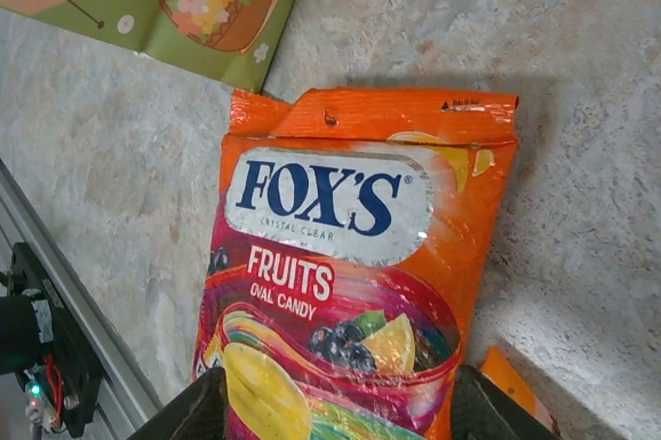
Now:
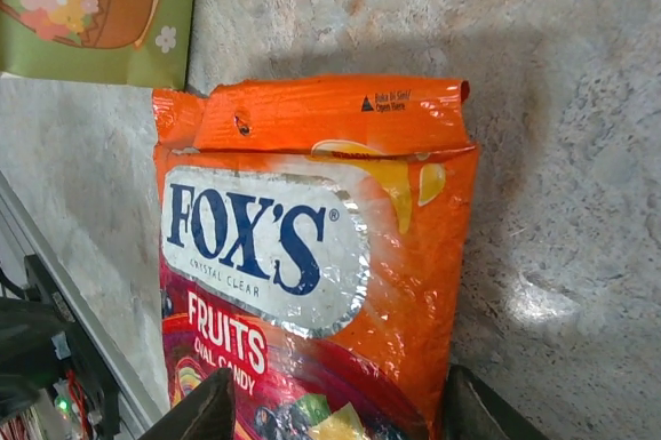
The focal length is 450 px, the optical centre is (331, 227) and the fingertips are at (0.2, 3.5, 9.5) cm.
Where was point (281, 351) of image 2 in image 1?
[347, 280]
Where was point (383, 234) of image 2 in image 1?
[445, 193]
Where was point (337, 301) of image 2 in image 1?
[404, 239]
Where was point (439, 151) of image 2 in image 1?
[489, 143]
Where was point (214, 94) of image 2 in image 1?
[305, 95]
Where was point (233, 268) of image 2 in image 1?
[309, 220]
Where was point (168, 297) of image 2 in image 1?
[224, 254]
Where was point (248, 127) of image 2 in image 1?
[335, 120]
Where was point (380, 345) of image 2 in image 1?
[433, 269]
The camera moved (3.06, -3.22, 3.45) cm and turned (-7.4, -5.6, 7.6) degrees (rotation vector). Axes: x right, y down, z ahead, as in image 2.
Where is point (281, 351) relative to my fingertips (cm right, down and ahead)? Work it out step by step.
Same point in image 1: (347, 280)
Lens distortion: small
Without the rotation = (347, 280) rotated by (7.4, 5.6, -7.6) degrees = (394, 216)
Disparity in y = 216 - 351 = -135 px
Pixels from centre = 216 - 227 = -11 px
Depth = (focal length * move down - pixels from centre * move ahead) / disparity = (450 * (-3.22) - (-11) * 3.45) / (-135) = (-1449 - (-37.95)) / (-135) = -1411.05 / (-135) = 10.5 cm
Right of the camera = (x - centre x) * depth / focal length = (281 - 331) * 10.5 / 450 = -1.2 cm
Down from the camera = (y - centre y) * depth / focal length = (351 - 227) * 10.5 / 450 = 2.9 cm
From the fingertips = (right, down, depth) - fingertips = (-1.2, 2.9, 10.5) - (0.2, 3.5, 9.5) = (-1.4, -0.6, 1.0) cm
Between the fingers? maybe
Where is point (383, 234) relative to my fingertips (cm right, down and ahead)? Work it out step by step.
Same point in image 1: (445, 193)
Lens distortion: small
Without the rotation = (445, 193) rotated by (7.4, 5.6, -7.6) degrees = (486, 113)
Disparity in y = 113 - 234 = -121 px
Pixels from centre = 113 - 227 = -114 px
Depth = (focal length * move down - pixels from centre * move ahead) / disparity = (450 * (-3.22) - (-114) * 3.45) / (-121) = (-1449 - (-393.3)) / (-121) = -1055.7 / (-121) = 8.7 cm
Right of the camera = (x - centre x) * depth / focal length = (383 - 331) * 8.7 / 450 = 1.0 cm
Down from the camera = (y - centre y) * depth / focal length = (234 - 227) * 8.7 / 450 = 0.1 cm
From the fingertips = (right, down, depth) - fingertips = (1.0, 0.1, 8.7) - (0.2, 3.5, 9.5) = (0.8, -3.4, -0.8) cm
Between the fingers? no
